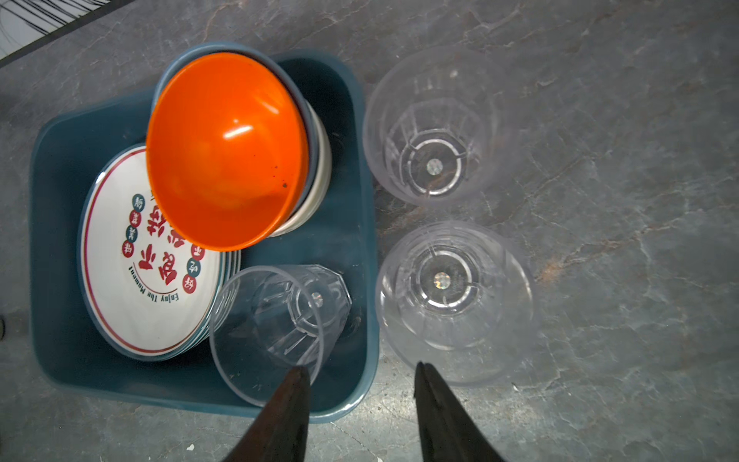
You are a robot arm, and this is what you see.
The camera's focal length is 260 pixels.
1. Which side, left or right, should the arm veer to deliberately nudge the dark teal plastic bin at (78, 141)?
A) right B) left
B) left
2. Should a planner that only sees the right half of the picture be able to grasp the orange bowl at (227, 138)?
A) yes B) no
B) no
3. If the robot grabbed at the view's centre and missed the orange bowl at (227, 138), on which side of the orange bowl at (227, 138) did that attempt land, right or left?
A) left B) right
B) right
